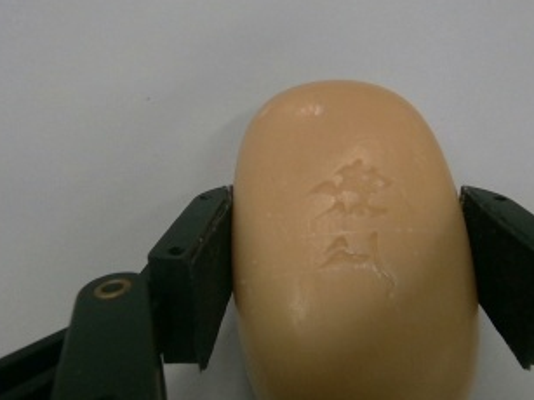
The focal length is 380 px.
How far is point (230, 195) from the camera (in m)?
0.093
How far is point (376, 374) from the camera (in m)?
0.069
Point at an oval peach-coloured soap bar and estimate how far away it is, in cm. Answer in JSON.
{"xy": [355, 277], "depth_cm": 7.3}
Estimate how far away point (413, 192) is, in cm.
8.2
